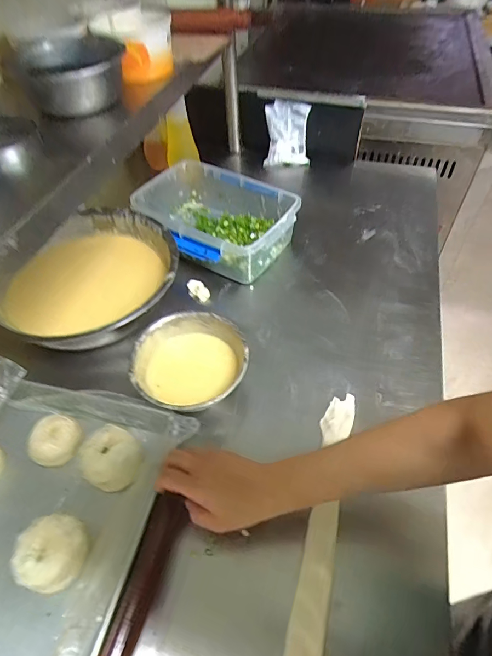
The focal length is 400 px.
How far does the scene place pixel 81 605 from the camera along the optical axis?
1.391 ft

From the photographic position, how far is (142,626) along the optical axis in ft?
1.408

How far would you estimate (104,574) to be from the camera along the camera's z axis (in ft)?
1.459

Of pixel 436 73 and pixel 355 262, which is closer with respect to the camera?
pixel 355 262

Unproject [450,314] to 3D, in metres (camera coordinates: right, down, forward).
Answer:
(0.841, -0.058, 1.647)

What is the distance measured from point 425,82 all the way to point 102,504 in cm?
152.4

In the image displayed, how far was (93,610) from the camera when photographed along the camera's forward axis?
0.425 metres

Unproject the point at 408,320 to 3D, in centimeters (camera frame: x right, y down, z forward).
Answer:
(27.5, -1.3, 67.7)

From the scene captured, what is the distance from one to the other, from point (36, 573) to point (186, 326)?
356mm

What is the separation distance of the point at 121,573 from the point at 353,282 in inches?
22.87

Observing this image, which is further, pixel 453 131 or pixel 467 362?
pixel 467 362

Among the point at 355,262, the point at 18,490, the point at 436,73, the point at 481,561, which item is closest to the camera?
the point at 18,490

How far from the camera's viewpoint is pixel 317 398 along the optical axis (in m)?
0.593

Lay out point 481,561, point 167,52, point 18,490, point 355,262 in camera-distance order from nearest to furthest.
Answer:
point 18,490 < point 167,52 < point 355,262 < point 481,561

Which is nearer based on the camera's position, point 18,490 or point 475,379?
point 18,490

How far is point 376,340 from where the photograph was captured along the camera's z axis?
0.654 meters

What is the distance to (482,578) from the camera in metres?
1.222

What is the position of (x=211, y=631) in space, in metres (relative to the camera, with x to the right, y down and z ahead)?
(-0.037, 0.332, 0.437)

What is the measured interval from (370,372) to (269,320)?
0.190m

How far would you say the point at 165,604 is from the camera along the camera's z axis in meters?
0.445

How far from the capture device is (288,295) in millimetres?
741

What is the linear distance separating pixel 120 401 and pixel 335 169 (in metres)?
0.821

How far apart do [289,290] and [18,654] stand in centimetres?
61.5
